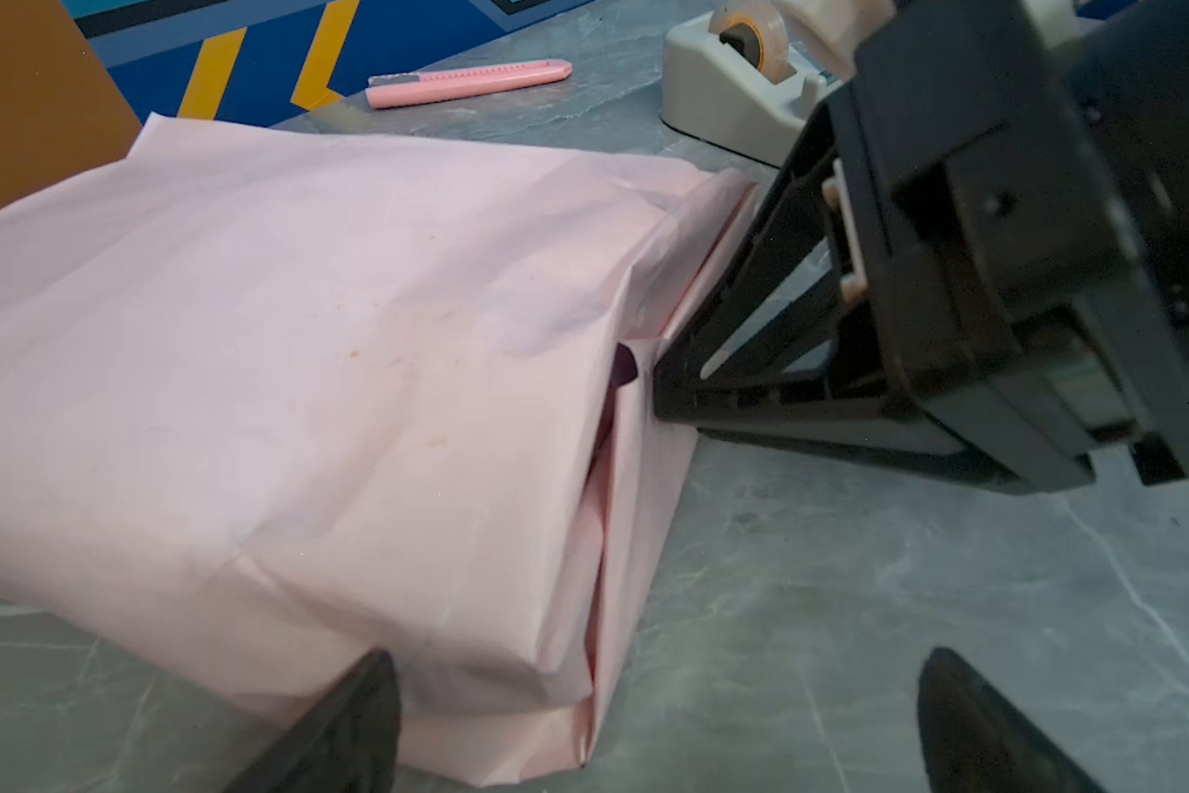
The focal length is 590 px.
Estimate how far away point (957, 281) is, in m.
0.077
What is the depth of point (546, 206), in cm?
16.8
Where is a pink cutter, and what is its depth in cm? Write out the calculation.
Location: (406, 89)
Endpoints: (365, 93), (570, 73)
Apparent span = sqrt((570 - 365)^2 + (93 - 73)^2) = 206 px
Physical span: about 14.0 cm
Depth = focal length * physical span / apparent span = 590 * 14.0 / 206 = 40.1 cm
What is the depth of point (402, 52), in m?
0.471
